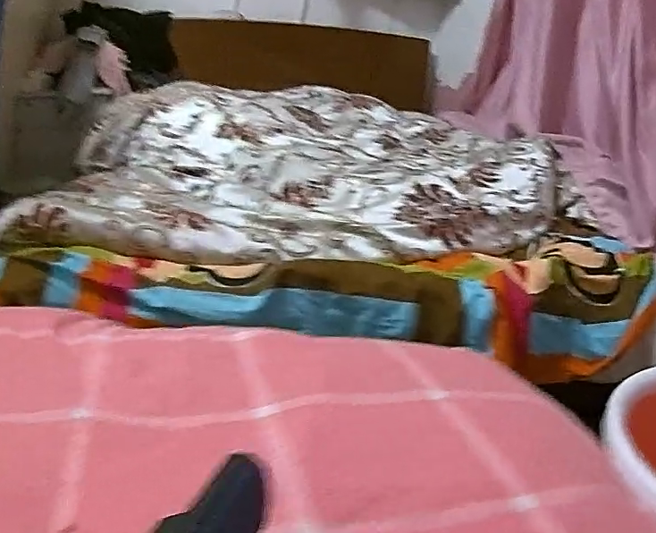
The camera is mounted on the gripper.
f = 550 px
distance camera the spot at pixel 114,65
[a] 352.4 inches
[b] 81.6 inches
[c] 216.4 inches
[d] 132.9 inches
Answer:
b
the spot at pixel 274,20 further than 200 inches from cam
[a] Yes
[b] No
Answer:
b
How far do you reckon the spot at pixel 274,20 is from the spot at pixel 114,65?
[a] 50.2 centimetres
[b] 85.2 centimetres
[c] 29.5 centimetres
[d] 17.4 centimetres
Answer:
b
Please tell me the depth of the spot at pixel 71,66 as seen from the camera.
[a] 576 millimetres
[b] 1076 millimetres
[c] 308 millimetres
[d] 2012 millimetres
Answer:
d
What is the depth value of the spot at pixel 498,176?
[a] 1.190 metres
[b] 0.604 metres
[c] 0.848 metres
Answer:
a
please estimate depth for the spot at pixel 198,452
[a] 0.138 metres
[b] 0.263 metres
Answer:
b
